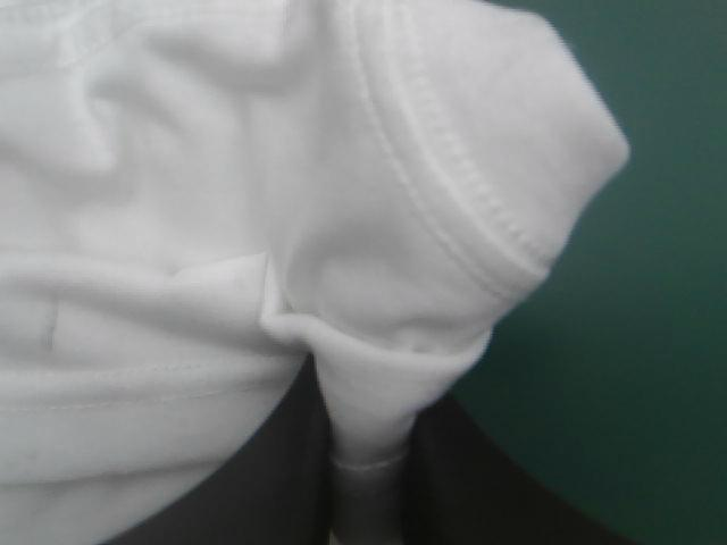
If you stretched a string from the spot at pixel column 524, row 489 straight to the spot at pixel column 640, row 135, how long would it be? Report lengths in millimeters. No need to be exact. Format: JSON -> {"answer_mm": 122}
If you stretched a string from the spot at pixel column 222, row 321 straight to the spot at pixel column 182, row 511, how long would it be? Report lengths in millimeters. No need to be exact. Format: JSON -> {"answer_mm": 64}
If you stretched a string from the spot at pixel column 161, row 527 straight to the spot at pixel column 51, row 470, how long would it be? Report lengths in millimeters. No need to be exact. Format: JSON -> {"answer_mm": 88}
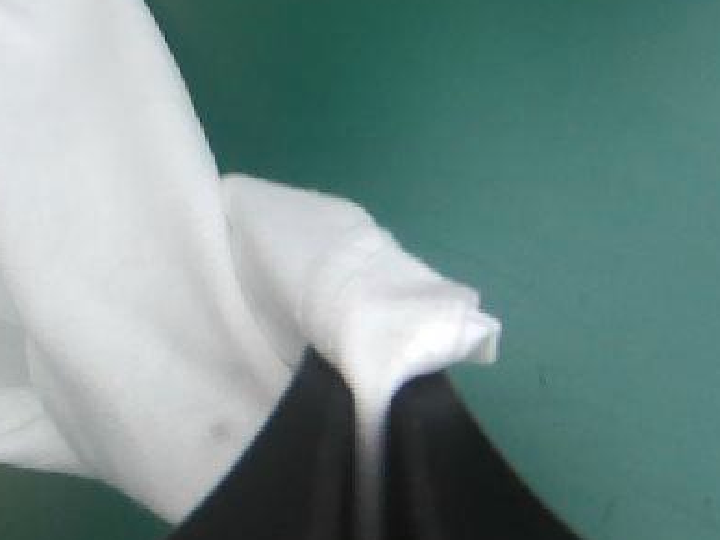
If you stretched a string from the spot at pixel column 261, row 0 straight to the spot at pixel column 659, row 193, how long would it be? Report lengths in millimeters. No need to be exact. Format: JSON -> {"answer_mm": 199}
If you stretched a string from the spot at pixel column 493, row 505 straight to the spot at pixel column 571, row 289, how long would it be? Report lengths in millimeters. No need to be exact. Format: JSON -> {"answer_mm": 309}
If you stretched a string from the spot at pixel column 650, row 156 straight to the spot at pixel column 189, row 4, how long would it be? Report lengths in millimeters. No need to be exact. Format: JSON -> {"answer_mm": 222}
